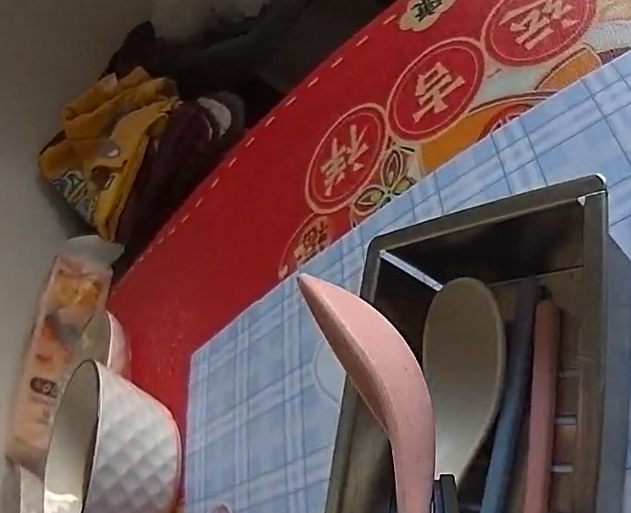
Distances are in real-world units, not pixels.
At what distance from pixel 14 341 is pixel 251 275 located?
538 millimetres

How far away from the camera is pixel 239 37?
2.749ft

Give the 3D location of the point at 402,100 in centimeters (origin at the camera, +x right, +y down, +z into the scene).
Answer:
(4.9, -9.5, 31.9)

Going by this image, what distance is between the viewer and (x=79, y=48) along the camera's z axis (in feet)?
3.587

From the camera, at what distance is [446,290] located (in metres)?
0.194

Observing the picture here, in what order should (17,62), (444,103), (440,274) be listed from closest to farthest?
(440,274)
(444,103)
(17,62)

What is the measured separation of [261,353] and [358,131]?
0.151m

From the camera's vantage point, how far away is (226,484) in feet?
0.982

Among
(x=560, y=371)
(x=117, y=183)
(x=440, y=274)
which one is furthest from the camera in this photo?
(x=117, y=183)

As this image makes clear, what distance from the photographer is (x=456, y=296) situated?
19.0 centimetres

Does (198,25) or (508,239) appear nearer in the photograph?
(508,239)

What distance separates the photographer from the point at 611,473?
12.1cm

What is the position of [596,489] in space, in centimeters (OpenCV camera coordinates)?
(6.5, 5.3, 10.6)

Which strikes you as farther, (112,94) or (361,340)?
(112,94)

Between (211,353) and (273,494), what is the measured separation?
0.454ft

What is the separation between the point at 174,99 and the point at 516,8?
0.660 m

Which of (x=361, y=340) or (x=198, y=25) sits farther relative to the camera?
(x=198, y=25)

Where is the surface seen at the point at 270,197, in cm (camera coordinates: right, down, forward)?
(-3.3, -4.3, 40.1)

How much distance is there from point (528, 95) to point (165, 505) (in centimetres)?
32.8

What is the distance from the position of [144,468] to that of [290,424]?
4.75 inches

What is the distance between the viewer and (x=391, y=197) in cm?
28.6

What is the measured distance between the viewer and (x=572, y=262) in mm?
169

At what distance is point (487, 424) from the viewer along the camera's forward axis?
0.548 feet
